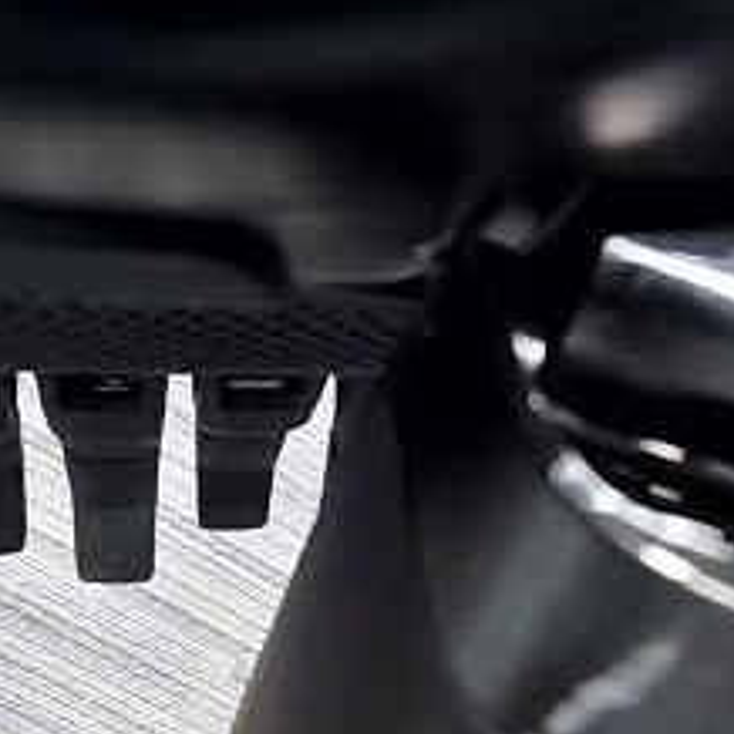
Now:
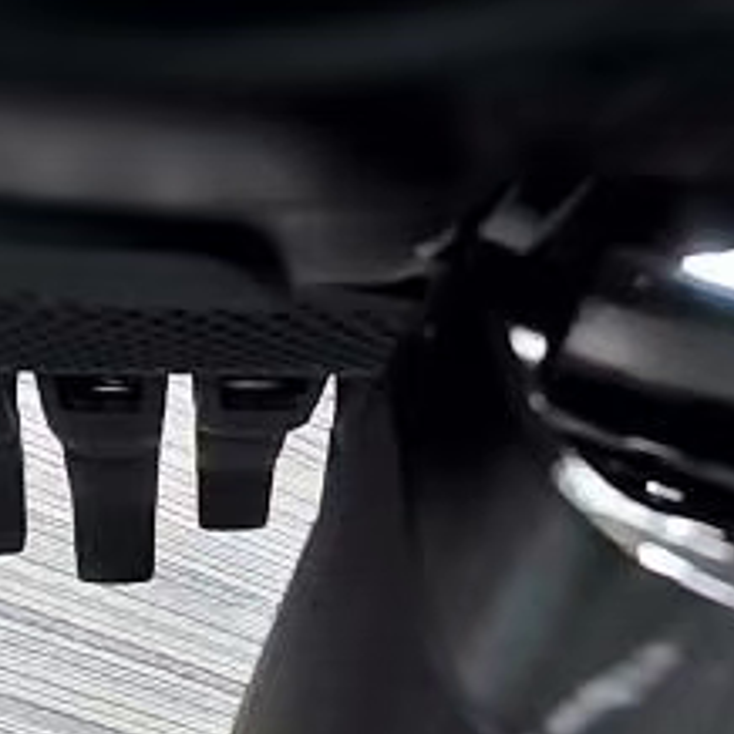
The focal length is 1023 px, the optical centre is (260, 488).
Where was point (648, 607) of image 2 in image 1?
on the gripper
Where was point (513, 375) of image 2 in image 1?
on the gripper
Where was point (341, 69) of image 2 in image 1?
on the gripper
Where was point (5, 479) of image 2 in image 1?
on the gripper
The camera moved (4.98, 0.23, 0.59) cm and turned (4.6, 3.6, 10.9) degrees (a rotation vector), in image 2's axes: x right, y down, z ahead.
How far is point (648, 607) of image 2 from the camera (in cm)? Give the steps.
In image 1: it moves with the camera, so can't triangulate
Depth: about 6.4 cm
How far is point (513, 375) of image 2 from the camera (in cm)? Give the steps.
In image 1: it moves with the camera, so can't triangulate
Depth: about 6.9 cm
